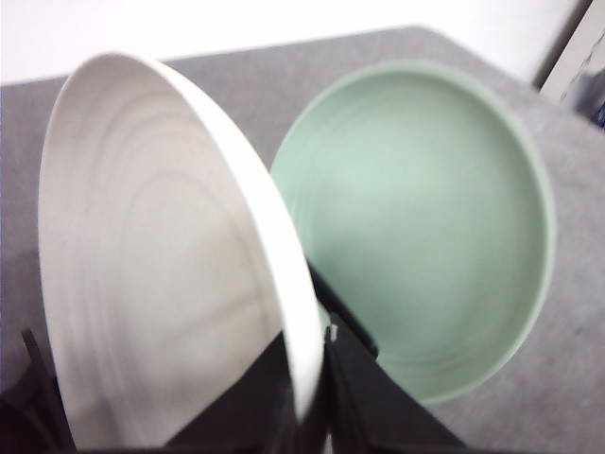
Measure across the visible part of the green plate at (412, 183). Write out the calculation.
Real span ≈ 19.4 cm
Edge pixels: (340, 81), (517, 346)
Span in the image = sqrt((517 - 340)^2 + (346 - 81)^2) = 319 px
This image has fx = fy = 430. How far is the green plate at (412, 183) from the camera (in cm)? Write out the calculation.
Distance = focal length * real span / span in the image = 430 * 19.4 / 319 = 26.2 cm
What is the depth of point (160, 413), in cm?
20.1
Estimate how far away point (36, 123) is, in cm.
43.4
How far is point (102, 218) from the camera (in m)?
0.22
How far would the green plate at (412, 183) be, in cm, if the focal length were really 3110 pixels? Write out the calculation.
Distance = focal length * real span / span in the image = 3110 * 19.4 / 319 = 189.1 cm
